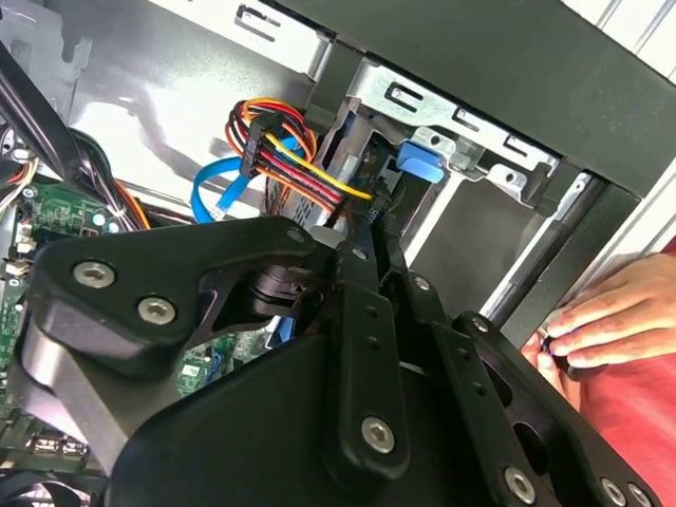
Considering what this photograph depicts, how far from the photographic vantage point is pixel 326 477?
0.204 ft

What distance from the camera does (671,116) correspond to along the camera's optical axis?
0.471 ft

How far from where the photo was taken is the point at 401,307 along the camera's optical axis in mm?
120

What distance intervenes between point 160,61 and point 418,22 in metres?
0.206

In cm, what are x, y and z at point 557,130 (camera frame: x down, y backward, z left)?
(-4.0, -13.9, -7.4)

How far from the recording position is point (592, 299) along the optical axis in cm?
40.3

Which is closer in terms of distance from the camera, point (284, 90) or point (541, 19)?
point (541, 19)

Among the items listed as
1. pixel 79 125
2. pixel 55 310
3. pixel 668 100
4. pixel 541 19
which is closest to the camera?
pixel 55 310

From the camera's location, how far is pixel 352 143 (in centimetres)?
16.3

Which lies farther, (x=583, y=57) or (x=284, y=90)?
(x=284, y=90)

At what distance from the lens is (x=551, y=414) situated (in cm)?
9.5

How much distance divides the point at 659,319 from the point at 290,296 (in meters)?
0.404

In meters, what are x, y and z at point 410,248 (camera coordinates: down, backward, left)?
(-0.001, -0.175, -0.031)

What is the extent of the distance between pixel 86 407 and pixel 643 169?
0.603 feet

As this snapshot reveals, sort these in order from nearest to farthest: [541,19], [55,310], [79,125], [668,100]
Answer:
[55,310], [541,19], [668,100], [79,125]

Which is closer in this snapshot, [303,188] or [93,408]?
[93,408]

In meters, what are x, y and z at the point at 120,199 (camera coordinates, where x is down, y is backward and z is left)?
(-0.028, -0.226, 0.117)

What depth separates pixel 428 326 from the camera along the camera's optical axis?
10.3cm

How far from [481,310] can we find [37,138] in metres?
0.191

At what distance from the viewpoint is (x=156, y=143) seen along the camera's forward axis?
28.5cm

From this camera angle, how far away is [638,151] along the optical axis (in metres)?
0.148

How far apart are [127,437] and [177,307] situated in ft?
0.072

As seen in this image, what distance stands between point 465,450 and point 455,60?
104 millimetres
